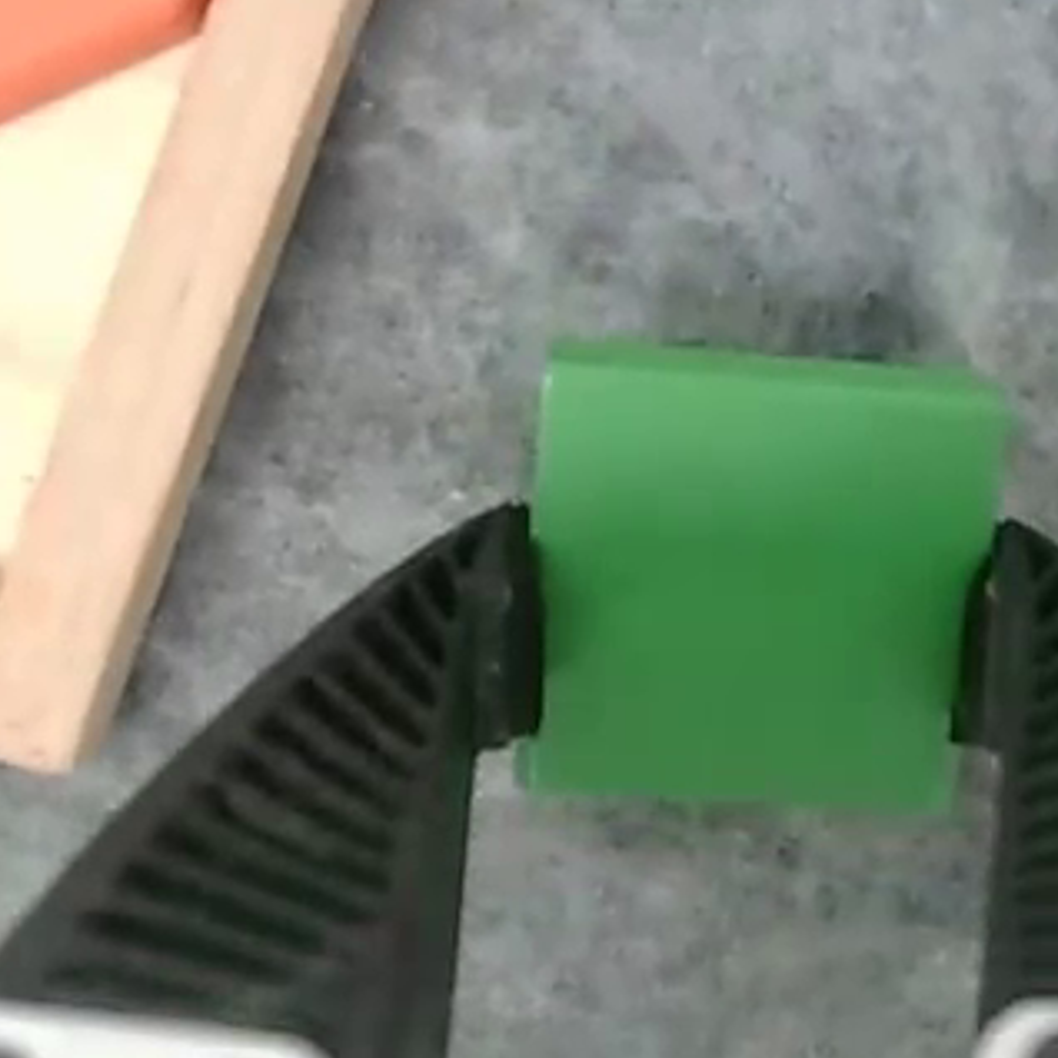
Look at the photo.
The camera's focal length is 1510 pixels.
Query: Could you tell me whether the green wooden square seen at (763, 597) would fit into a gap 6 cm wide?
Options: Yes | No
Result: Yes
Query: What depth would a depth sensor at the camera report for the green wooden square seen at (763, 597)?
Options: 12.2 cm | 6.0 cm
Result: 12.2 cm
